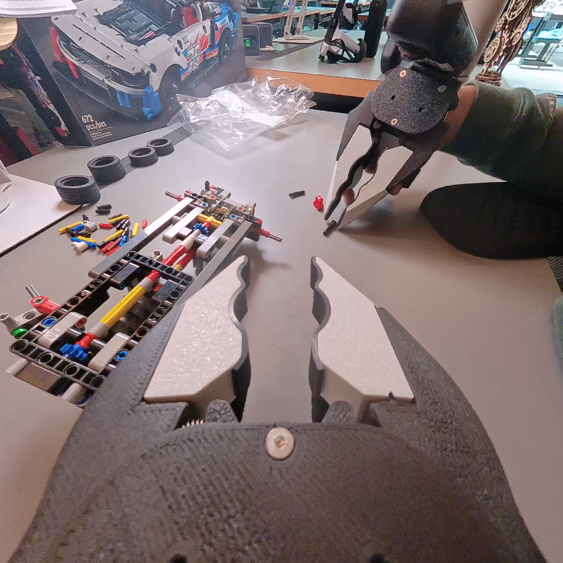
At what distance from the camera does the spot at pixel 288,323 appear? 8.1 in
Is the spot at pixel 481,125 nearer than 7 in to the camera or not? Write 1 for yes and 0 for no. 0
Could you check which is nearer to the camera, the spot at pixel 547,373 or the spot at pixel 296,197? The spot at pixel 547,373
How much distance separates the camera from the spot at pixel 206,287? 4.1 in
